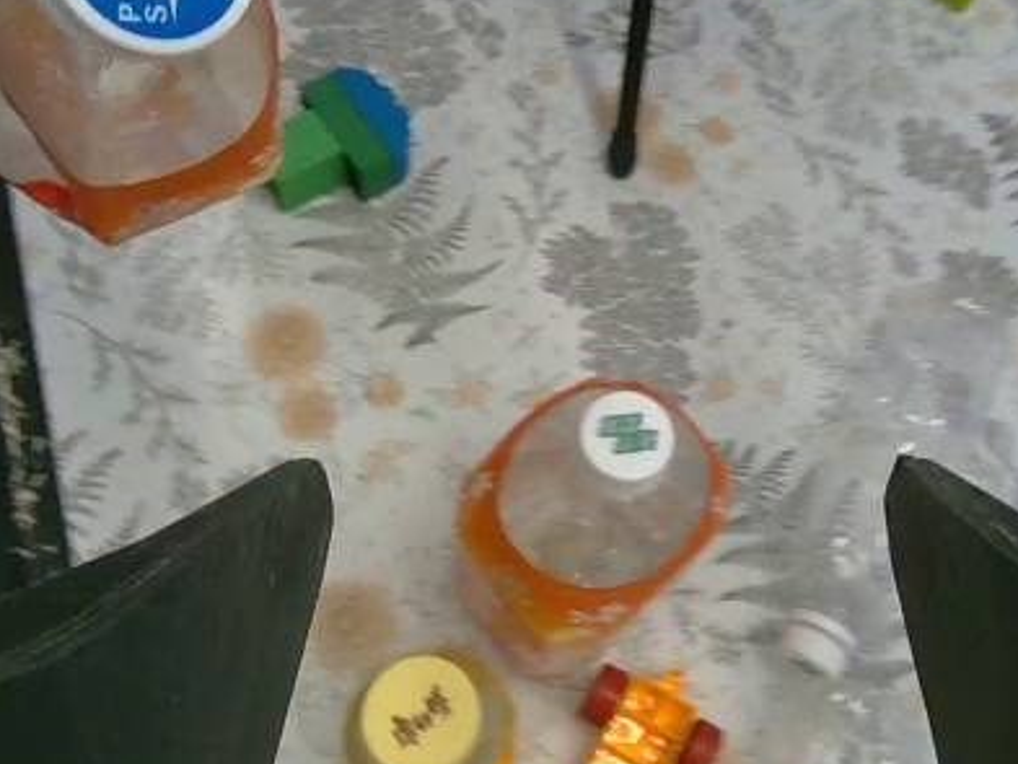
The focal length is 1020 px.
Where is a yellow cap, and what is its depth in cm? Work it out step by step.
Location: (423, 713)
Endpoints: (361, 719), (480, 719)
Size in the image = 480 - 361 = 119 px
Real size ~ 2.9 cm
Distance = focal length * real size / size in the image = 1020 * 2.9 / 119 = 24.9 cm
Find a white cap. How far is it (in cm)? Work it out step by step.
Location: (625, 428)
Endpoints: (581, 436), (674, 436)
Size in the image = 674 - 581 = 93 px
Real size ~ 2.9 cm
Distance = focal length * real size / size in the image = 1020 * 2.9 / 93 = 31.8 cm
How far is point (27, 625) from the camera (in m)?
0.085
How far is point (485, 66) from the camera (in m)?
0.607
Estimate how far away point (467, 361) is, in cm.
52.8
